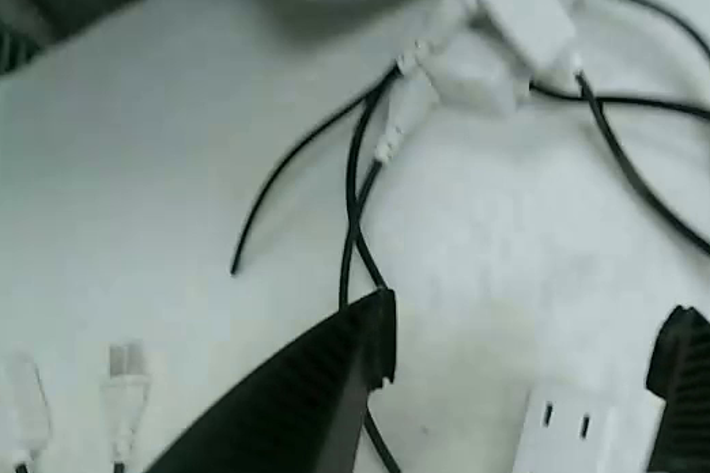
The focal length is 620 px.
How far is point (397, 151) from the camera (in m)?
0.27
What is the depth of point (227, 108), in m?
0.34
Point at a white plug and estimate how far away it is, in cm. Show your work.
Pixel: (124, 389)
Endpoints: (125, 344), (125, 464)
Apparent size = 464 - 344 = 120 px
Real size: about 5.8 cm
Depth = focal length * real size / apparent size = 620 * 5.8 / 120 = 30.0 cm
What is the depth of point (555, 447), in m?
0.20
